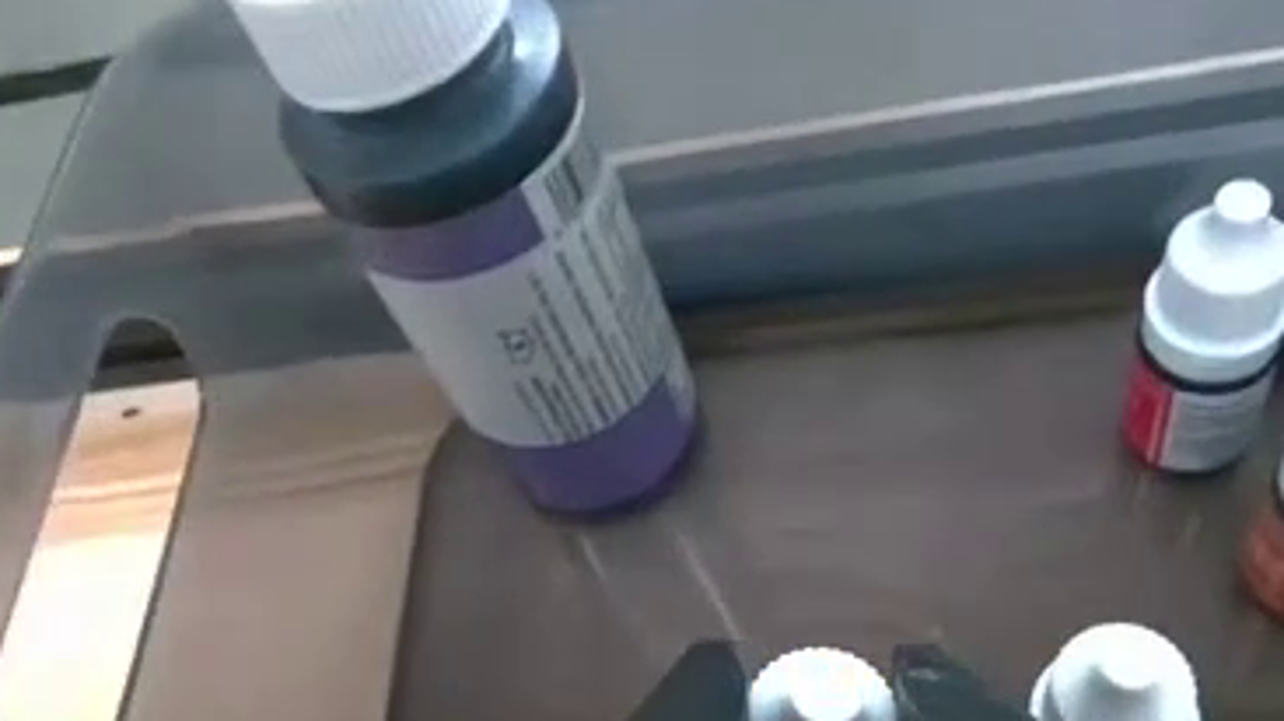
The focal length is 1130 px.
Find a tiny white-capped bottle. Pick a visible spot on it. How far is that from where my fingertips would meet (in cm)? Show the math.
Where the fingertips would meet: pixel (823, 687), depth ≈ 10.9 cm
Tiny white-capped bottle: pixel (1222, 295), depth ≈ 13.7 cm
Ahead = object depth − fingertip depth = 13.7 − 10.9 = 2.8 cm
Right of the fingertips ≈ 5.1 cm
Down from the fingertips ≈ -4.3 cm
Total distance = √(ahead² + right² + down²) = √(2.8² + 5.1² + (-4.3)²) = 7.2 cm
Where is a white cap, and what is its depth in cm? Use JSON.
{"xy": [372, 12], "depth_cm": 11.0}
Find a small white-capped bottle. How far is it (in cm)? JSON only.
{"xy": [1110, 694], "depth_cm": 11.4}
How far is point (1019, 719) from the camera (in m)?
0.09
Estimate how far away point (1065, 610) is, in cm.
16.4
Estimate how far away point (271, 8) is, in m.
0.11
